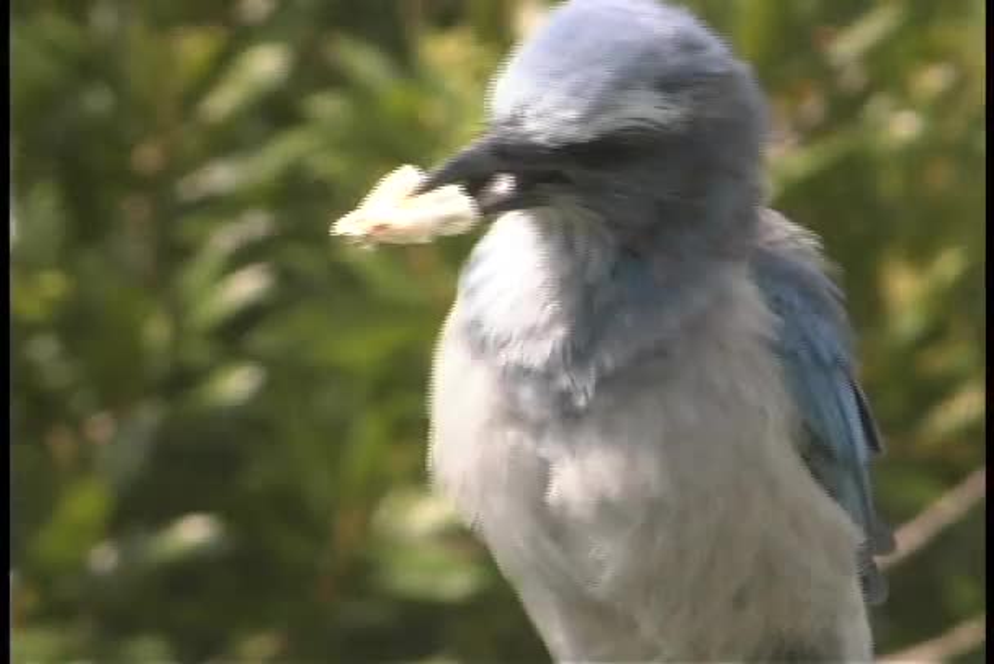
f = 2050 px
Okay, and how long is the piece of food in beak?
1.0 in
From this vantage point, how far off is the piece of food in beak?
14.0 in
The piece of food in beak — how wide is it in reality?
0.5 in
